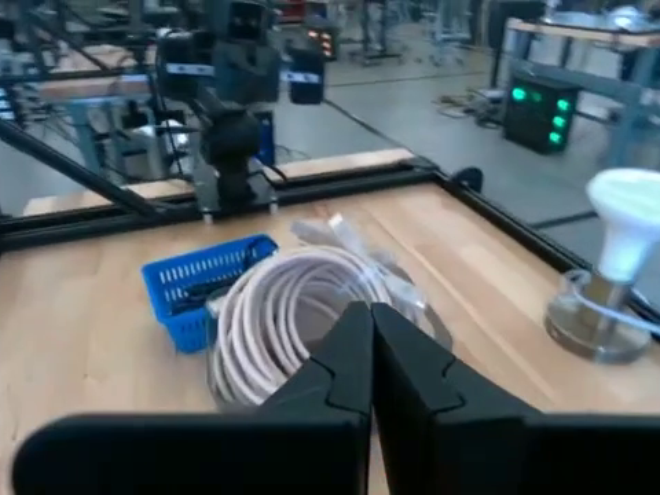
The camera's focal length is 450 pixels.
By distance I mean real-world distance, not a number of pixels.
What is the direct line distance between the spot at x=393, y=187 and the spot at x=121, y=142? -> 110.5 in.
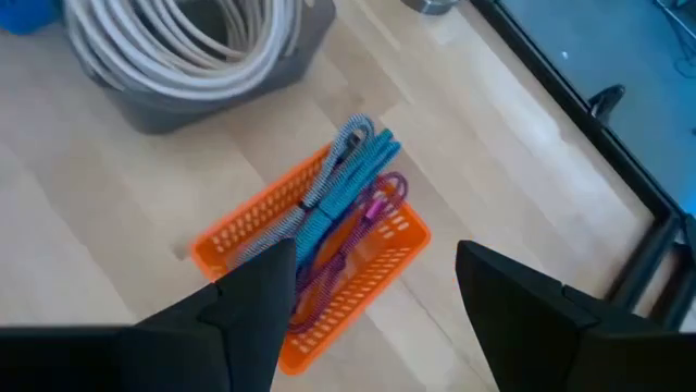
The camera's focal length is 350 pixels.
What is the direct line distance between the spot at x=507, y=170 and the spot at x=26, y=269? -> 17.8 in.
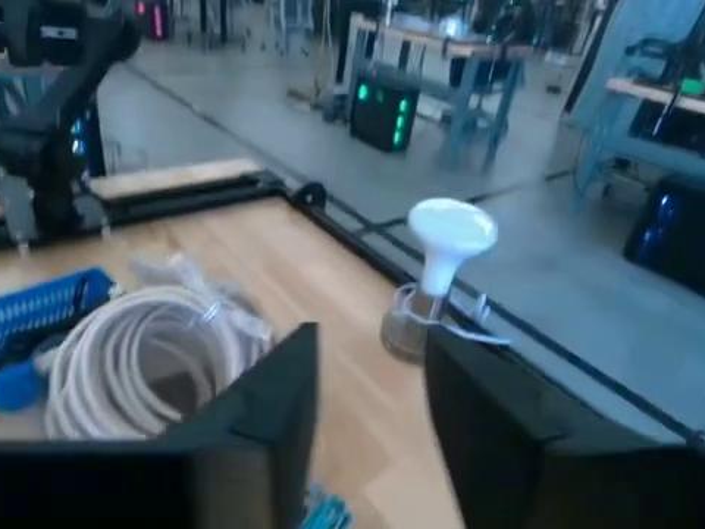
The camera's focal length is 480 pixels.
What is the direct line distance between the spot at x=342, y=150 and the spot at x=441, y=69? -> 43.9 in.
